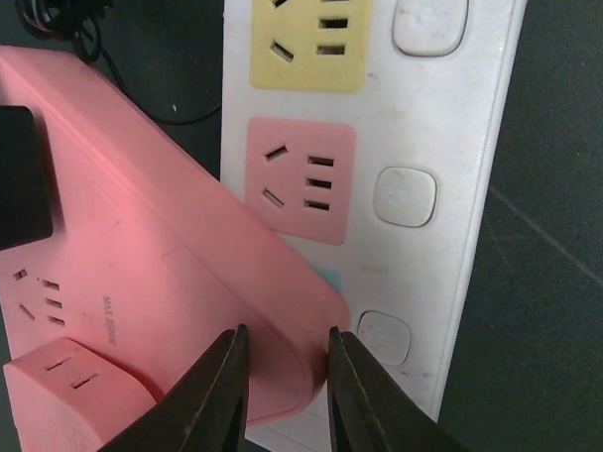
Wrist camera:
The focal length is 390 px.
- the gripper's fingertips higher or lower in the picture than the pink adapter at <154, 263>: Lower.
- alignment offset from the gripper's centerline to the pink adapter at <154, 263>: 3 cm to the left; 2 cm up.
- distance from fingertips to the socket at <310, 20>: 8 cm.
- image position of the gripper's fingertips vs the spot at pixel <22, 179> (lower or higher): Lower.
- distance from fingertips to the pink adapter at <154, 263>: 4 cm.
